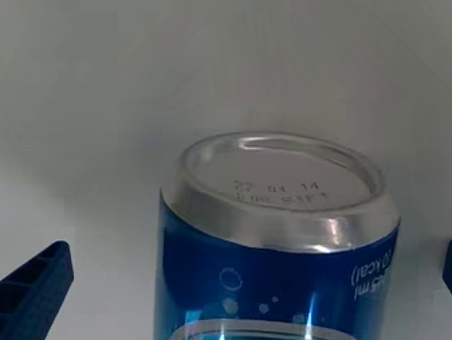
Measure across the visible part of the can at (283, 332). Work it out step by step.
Actual span ~ 4.7 cm
Edge pixels: (155, 326), (377, 338)
Span in pixels = sqrt((377 - 155)**2 + (338 - 326)**2) = 222 px
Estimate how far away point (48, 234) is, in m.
0.164
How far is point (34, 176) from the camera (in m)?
0.161
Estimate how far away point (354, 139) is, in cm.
13.6
